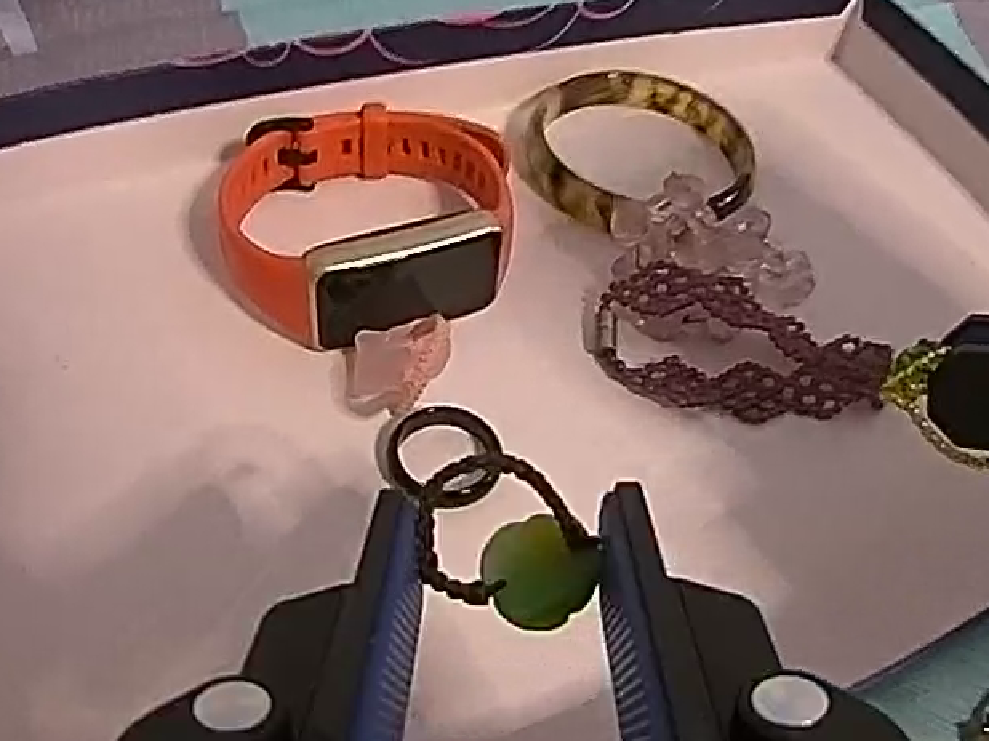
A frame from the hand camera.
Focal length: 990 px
1. Which one is more distant from the lens: the orange watch near (356,285) or the green bead pendant near (543,581)?
A: the orange watch
B: the green bead pendant
A: the orange watch
